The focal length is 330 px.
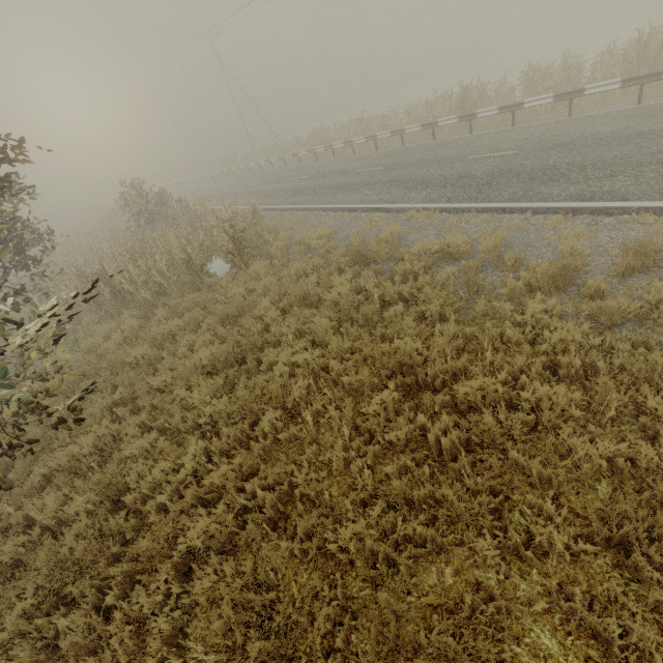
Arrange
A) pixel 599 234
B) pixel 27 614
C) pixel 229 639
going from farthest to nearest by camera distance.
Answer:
pixel 599 234, pixel 27 614, pixel 229 639

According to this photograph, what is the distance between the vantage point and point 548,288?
559cm

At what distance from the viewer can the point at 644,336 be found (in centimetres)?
411

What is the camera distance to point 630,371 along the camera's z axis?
408 centimetres

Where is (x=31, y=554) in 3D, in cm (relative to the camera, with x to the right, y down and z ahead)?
(-432, 321, 477)

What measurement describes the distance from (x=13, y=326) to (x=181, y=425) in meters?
14.9

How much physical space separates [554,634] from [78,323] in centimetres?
1546

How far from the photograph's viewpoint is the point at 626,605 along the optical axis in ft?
8.89

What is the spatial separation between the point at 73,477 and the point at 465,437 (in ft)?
21.6

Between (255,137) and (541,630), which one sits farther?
(255,137)

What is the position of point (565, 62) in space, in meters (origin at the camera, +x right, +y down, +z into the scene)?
(9.61, -11.06, 13.63)

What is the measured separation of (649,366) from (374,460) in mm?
3374

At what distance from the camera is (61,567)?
441cm

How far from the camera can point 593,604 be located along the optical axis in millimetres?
2793

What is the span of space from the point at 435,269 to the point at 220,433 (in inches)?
217

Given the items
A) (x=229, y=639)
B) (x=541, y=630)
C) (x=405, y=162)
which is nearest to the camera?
(x=541, y=630)

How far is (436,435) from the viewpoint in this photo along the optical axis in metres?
4.18

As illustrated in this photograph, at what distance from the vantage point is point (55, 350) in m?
10.8

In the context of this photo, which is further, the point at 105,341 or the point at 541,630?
the point at 105,341

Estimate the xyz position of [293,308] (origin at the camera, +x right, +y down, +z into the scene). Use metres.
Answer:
(-0.86, -0.53, 7.56)

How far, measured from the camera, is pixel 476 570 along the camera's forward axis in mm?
3225
